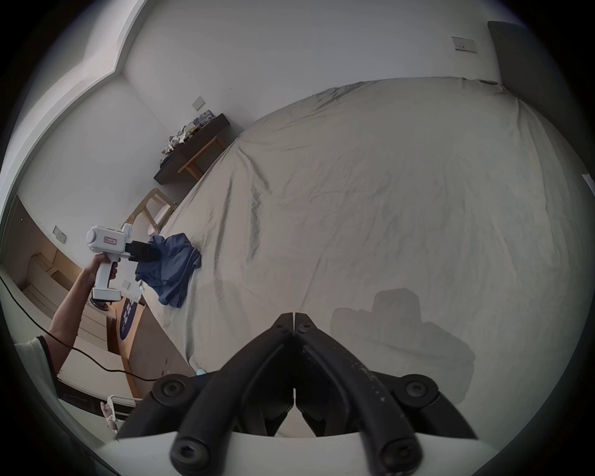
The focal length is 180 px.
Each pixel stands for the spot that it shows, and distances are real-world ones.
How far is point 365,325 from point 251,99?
1631 millimetres

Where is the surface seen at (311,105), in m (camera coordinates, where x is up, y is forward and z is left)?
(0.759, 0.816, -0.079)

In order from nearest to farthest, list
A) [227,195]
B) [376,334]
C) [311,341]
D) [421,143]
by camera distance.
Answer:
[311,341] < [376,334] < [421,143] < [227,195]

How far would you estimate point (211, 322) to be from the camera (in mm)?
270

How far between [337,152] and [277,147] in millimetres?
288

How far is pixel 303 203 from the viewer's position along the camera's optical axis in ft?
1.098

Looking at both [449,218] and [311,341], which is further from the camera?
[449,218]

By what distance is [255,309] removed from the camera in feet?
0.817

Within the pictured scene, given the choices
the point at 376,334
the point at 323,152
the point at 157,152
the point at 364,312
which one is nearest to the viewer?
the point at 376,334

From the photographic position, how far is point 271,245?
1.019 ft

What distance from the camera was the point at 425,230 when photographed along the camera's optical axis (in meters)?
0.195

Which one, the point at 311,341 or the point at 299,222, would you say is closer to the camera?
the point at 311,341

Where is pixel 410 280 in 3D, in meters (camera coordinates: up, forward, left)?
(-0.049, 0.174, -0.131)

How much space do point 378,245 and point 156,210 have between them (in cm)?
212.5

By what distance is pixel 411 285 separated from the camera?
171mm

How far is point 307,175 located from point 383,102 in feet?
1.607

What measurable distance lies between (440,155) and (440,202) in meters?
0.132

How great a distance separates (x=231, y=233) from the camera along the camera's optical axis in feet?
1.287

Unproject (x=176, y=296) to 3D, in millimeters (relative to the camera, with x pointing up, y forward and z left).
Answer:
(-139, 344, 292)

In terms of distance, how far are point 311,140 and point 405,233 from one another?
430 millimetres

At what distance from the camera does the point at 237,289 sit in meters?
0.288

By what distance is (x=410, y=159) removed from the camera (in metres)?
0.274

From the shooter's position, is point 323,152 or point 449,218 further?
point 323,152
